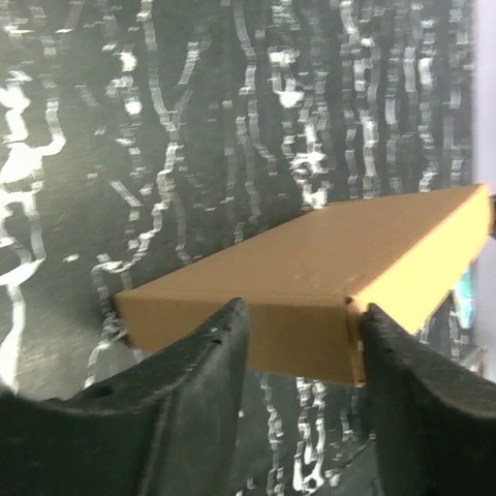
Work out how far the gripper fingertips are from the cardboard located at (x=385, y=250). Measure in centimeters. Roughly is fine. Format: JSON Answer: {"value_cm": 6}
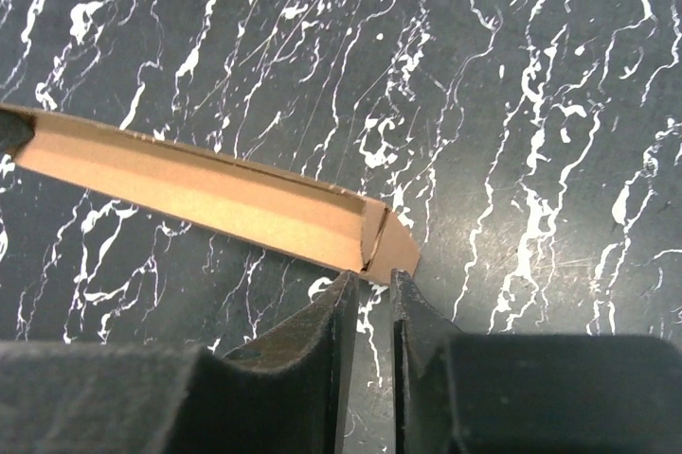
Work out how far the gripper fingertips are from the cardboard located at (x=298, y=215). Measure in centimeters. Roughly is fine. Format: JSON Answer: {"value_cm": 5}
